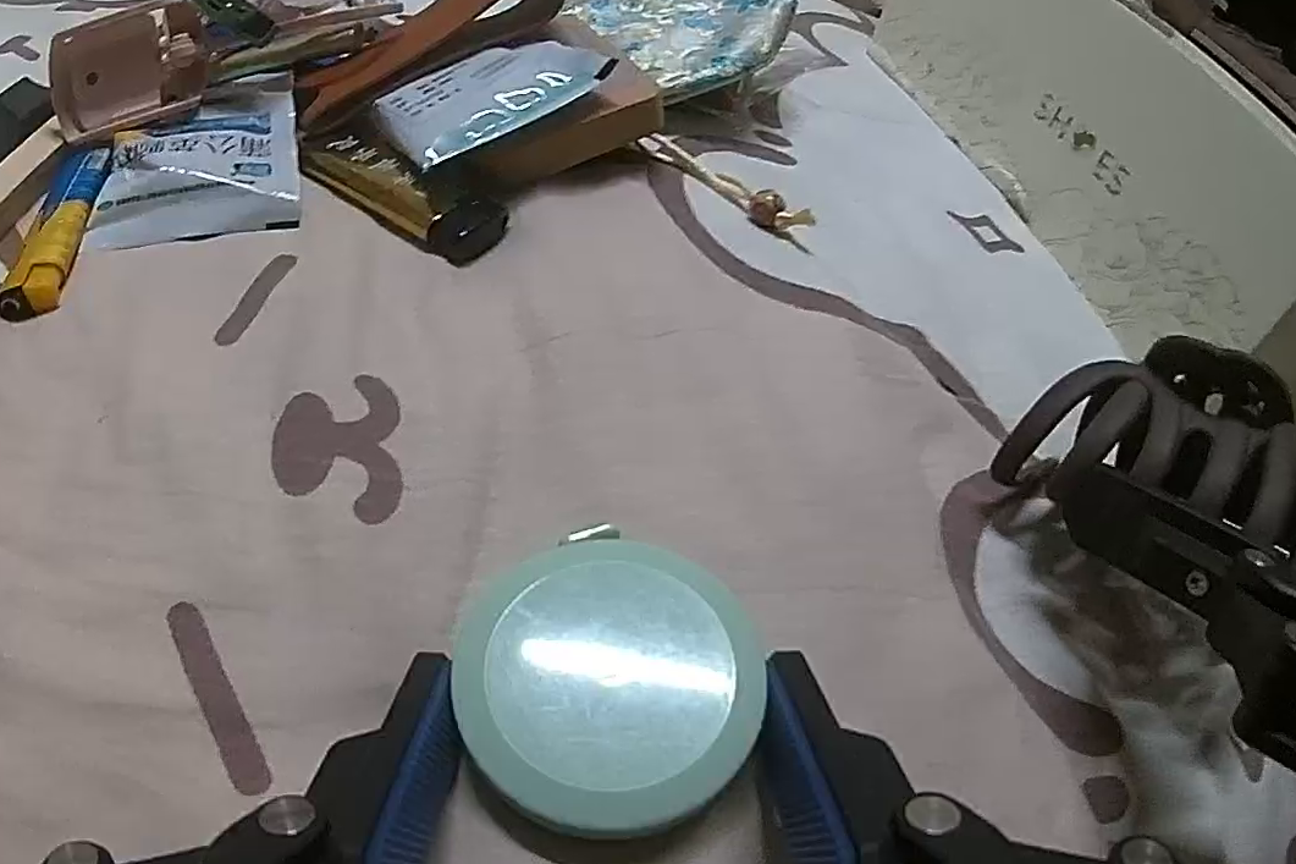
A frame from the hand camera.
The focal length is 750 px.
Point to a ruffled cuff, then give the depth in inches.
There isn't a ruffled cuff in this view.
